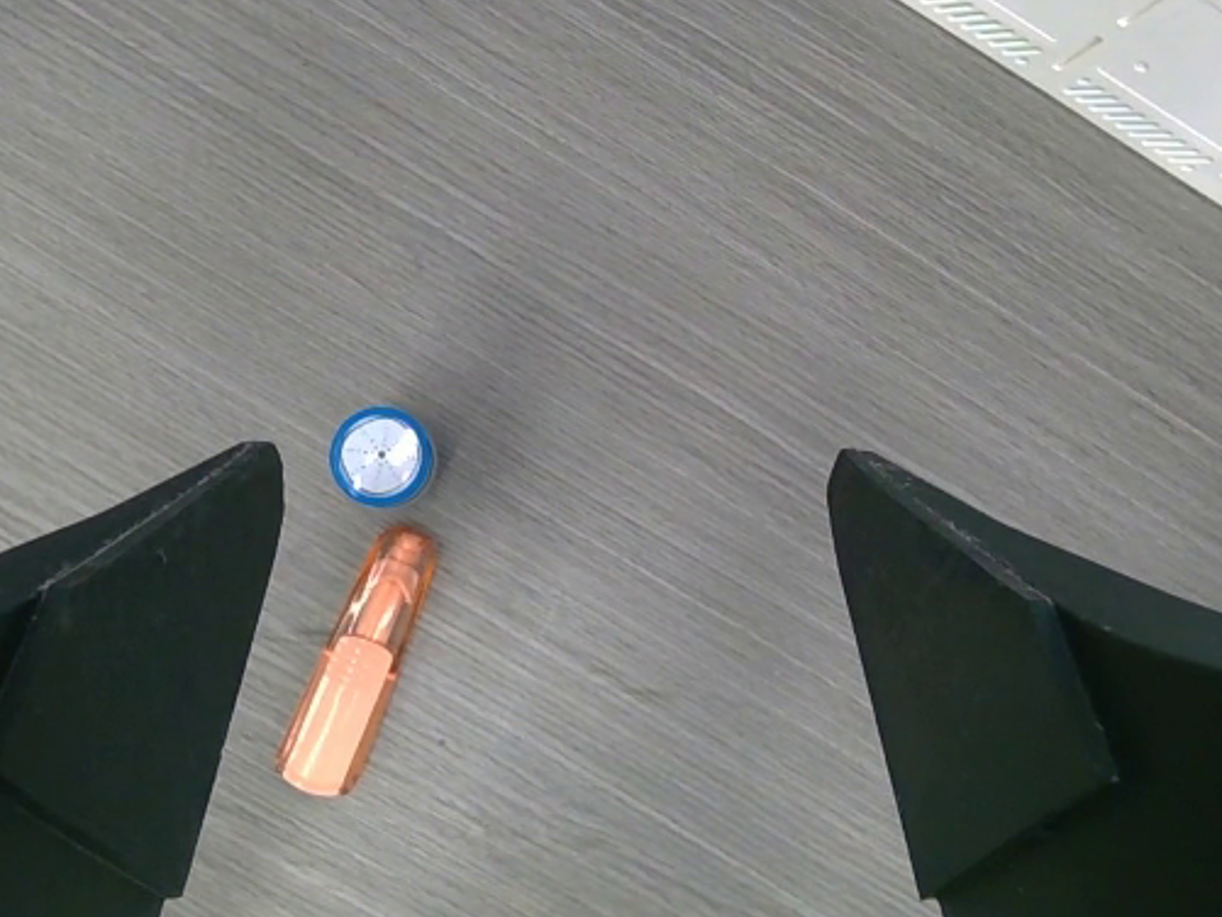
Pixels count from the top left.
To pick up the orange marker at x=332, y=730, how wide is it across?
Approx. 2.3 centimeters.

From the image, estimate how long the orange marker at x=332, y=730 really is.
Approx. 8.6 centimeters.

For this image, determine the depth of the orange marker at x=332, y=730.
Approx. 29.7 centimeters.

